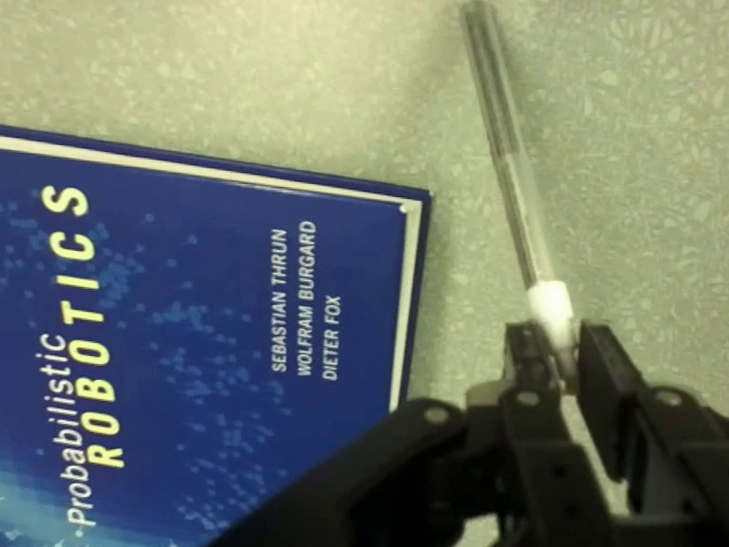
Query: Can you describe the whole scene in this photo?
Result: A black robot gripper reaches in from the bottom right and holds the white end of a slim, partly clear stick that looks like a pen. A blue book with yellow and white lettering lies to the left on a pale, speckled surface.
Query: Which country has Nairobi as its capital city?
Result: Nairobi is the capital city of Kenya.
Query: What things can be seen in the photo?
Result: A book, a pen-like stick, a black gripper and a speckled surface
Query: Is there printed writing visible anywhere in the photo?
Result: Yes, there is
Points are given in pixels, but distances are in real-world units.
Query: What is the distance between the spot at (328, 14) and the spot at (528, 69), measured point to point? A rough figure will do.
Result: 7 cm
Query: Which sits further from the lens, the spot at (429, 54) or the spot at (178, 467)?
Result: The spot at (178, 467)
